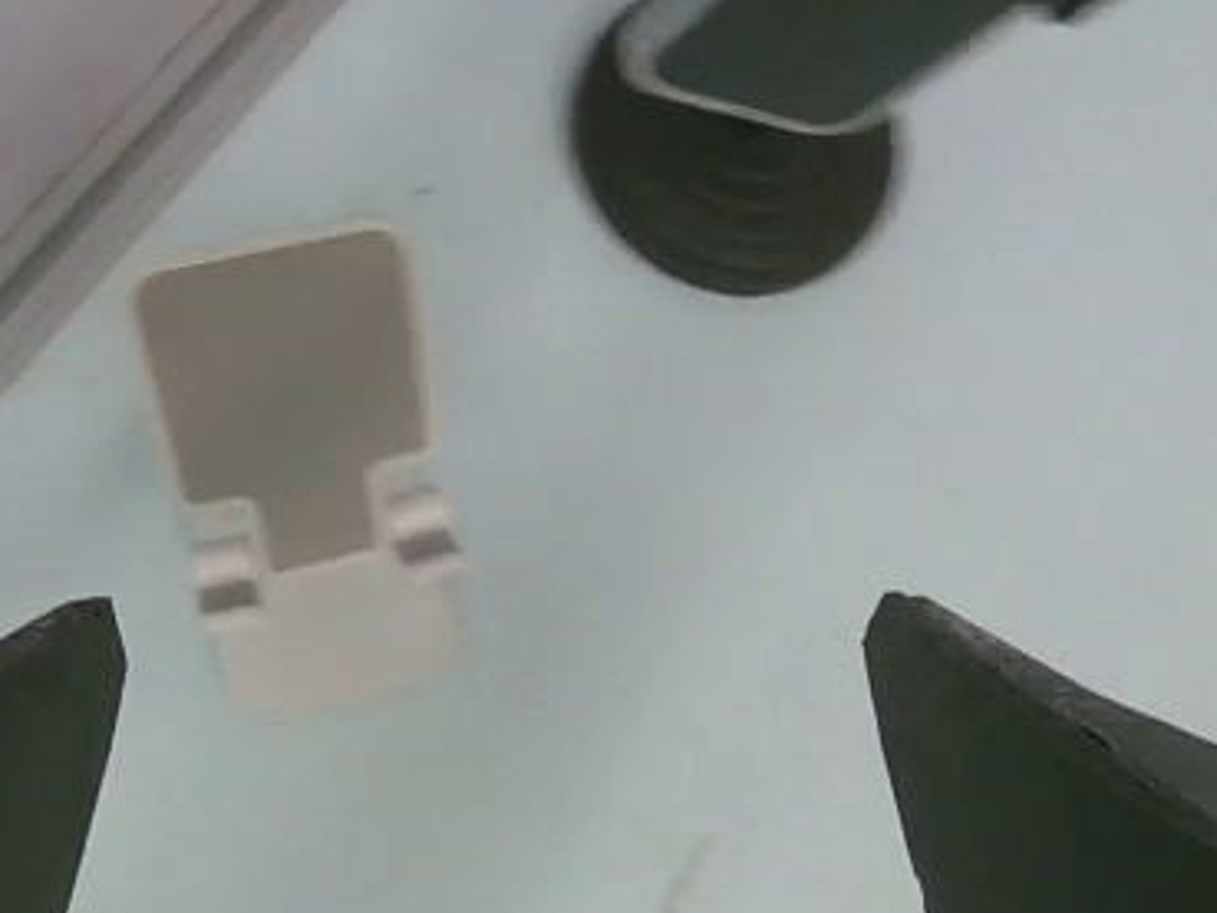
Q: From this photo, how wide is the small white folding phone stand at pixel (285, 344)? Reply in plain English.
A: Close to 6.2 cm.
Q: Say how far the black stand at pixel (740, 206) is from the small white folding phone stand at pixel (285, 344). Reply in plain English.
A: Estimated: 18.6 cm.
